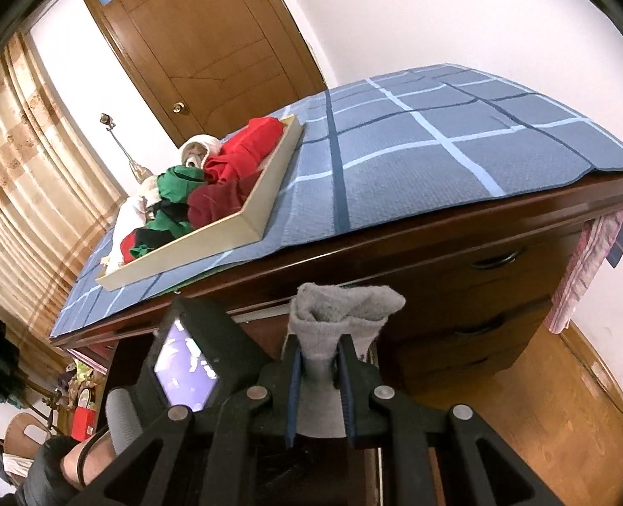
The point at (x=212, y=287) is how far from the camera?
20.1 cm

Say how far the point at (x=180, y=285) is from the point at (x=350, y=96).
45.5 cm

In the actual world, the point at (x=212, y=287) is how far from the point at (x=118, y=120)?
158.2 cm

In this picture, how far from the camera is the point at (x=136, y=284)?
27.1 cm

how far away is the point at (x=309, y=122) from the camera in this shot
40.2 cm

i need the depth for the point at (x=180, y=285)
21.6 cm

